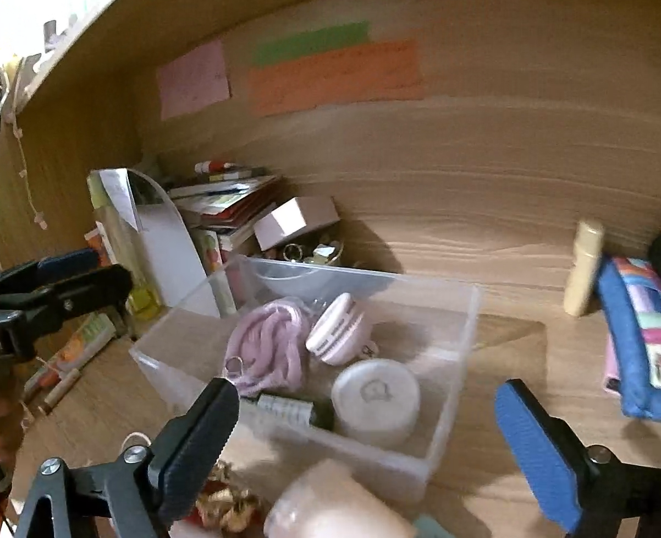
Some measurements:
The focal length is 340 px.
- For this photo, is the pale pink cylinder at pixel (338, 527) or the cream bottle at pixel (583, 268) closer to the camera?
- The pale pink cylinder.
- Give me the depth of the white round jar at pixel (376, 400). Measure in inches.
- 9in.
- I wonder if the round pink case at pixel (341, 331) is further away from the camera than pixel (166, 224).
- No.
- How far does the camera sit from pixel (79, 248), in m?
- 0.41m.
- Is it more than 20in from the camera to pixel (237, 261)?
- No.
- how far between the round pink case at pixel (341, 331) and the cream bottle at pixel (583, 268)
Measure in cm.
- 23cm.
